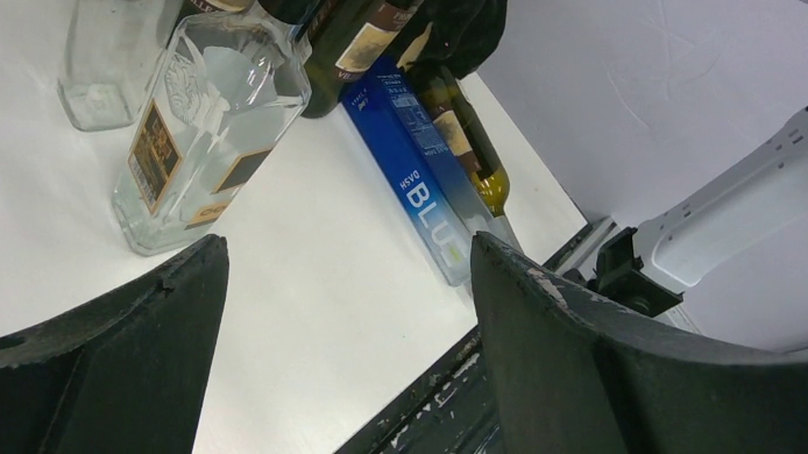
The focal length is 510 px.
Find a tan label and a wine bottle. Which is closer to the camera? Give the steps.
Tan label: at (388, 20), depth ≈ 46.5 cm
Wine bottle: at (433, 82), depth ≈ 64.4 cm
Comparison: 46.5 < 64.4
Closer: tan label
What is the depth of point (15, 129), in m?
0.381
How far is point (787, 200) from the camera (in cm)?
40.9
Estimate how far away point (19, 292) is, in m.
0.327
